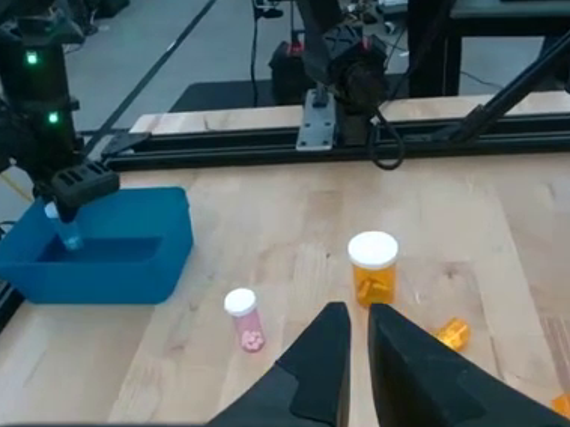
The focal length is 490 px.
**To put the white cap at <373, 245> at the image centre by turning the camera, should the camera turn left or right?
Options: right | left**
right

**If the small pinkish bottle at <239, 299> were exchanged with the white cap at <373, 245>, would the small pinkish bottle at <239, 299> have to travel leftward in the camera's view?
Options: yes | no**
no

